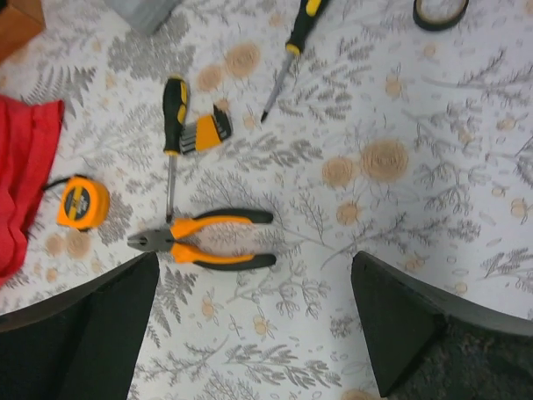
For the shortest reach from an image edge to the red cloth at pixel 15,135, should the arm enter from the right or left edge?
left
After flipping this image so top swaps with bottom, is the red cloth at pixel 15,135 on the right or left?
left
